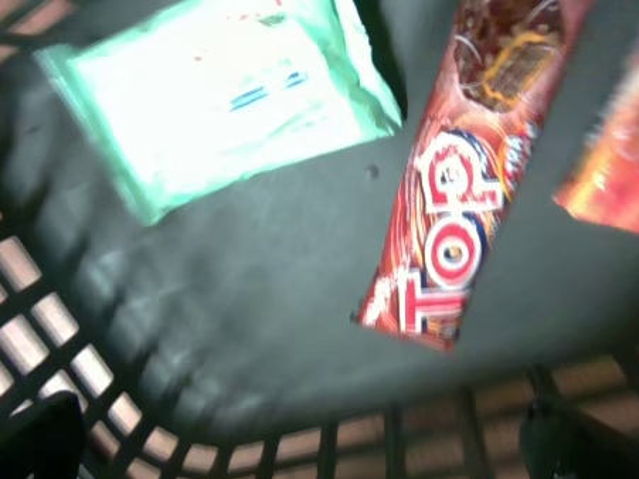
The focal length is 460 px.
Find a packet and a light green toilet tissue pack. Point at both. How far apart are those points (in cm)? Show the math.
Packet: pixel (513, 34), depth ≈ 16.7 cm
Light green toilet tissue pack: pixel (235, 87), depth ≈ 18.3 cm
Difference across the image ≈ 10.4 cm
Depth difference = 18.3 - 16.7 = 1.6 cm
Distance = √(difference across the image² + depth difference²) = √(10.4² + 1.6²) = 10.5 cm
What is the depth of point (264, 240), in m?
0.230
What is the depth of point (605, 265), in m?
0.201
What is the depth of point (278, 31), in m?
0.172
